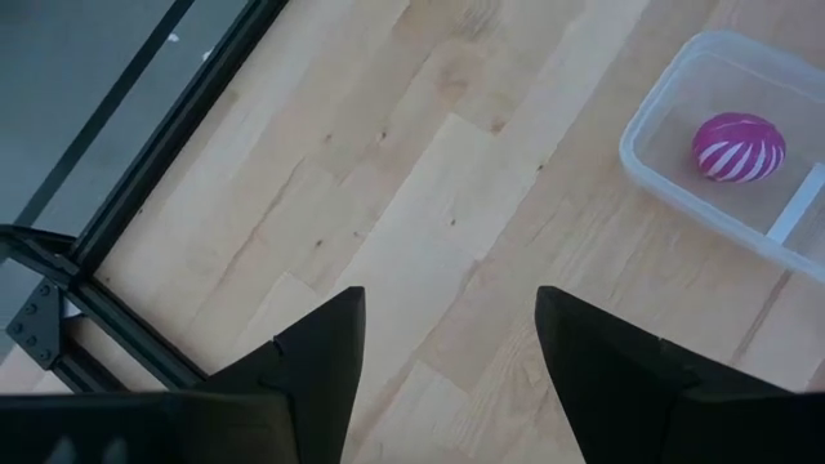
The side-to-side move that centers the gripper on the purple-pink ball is 204mm right.
